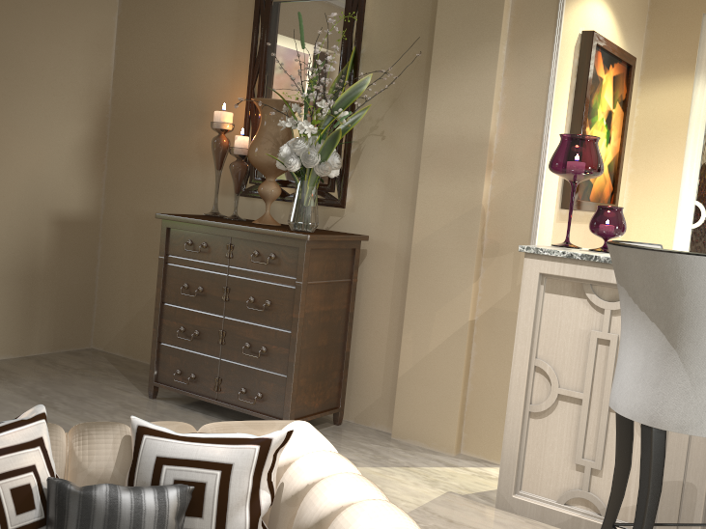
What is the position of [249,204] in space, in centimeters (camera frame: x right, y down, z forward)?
(-48, -28, 397)

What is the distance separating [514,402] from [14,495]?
1879 millimetres

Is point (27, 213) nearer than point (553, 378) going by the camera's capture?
No

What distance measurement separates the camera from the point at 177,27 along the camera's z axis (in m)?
4.20

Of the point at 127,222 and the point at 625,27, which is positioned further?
the point at 127,222

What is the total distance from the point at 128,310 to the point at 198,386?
1.05 metres

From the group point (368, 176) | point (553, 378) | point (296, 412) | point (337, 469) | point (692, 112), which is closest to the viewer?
point (337, 469)

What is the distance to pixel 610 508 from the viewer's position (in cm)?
219

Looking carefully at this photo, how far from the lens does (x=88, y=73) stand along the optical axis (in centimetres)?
433

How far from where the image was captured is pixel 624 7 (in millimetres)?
3724

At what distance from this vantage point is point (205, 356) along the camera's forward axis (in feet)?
11.6

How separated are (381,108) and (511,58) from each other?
0.59 meters

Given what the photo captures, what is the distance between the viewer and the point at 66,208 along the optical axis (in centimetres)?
433

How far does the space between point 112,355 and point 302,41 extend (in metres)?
2.08

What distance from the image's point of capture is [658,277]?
194 cm

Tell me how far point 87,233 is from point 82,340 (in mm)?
576

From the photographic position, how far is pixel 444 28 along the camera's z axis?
3.34 meters

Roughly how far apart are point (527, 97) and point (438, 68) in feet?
1.23

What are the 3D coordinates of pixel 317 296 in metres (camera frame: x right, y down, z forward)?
(-0.14, 0.13, 3.36)

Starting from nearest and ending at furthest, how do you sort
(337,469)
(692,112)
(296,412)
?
(337,469), (296,412), (692,112)

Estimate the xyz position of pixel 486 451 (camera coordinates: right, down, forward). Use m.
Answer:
(0.52, 0.73, 3.34)

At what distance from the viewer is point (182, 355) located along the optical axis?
11.9ft

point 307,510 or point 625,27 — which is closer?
point 307,510
